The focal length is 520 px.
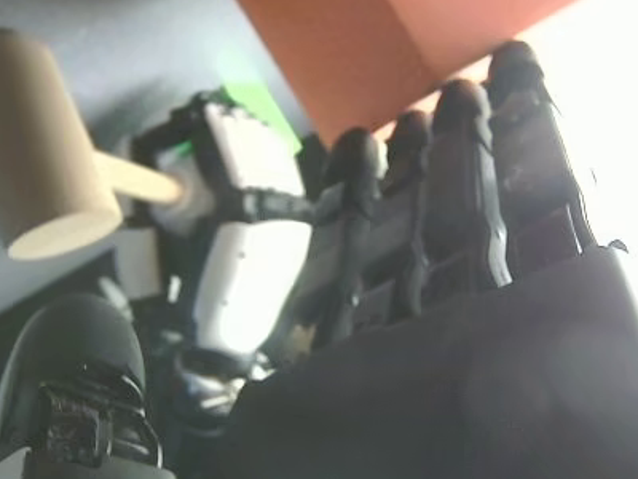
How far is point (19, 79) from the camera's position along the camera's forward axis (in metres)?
0.193

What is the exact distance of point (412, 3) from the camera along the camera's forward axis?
156 millimetres

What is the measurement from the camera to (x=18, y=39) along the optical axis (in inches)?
7.84

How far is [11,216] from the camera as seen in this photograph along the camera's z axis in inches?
7.20

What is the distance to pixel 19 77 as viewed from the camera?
19.3cm

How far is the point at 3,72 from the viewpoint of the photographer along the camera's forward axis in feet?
0.626

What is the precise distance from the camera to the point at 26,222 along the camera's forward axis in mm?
181
